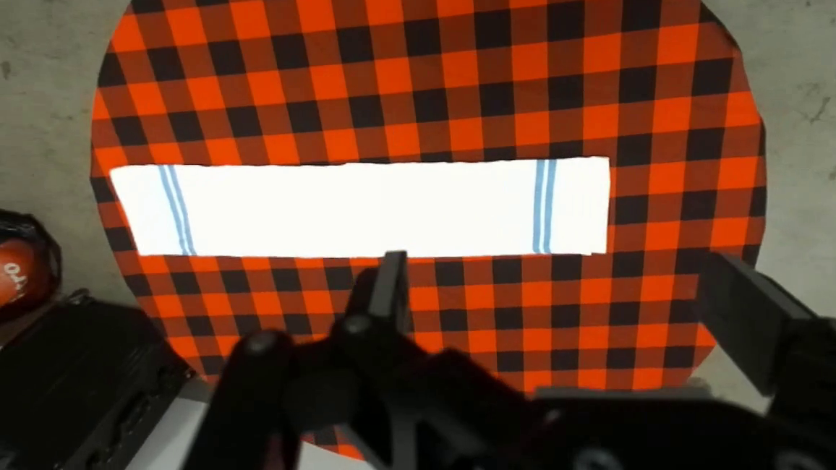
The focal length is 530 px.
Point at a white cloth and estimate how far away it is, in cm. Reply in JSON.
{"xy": [363, 210], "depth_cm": 72.0}
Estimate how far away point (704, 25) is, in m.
0.577
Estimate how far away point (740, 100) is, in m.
0.606
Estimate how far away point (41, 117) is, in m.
1.537
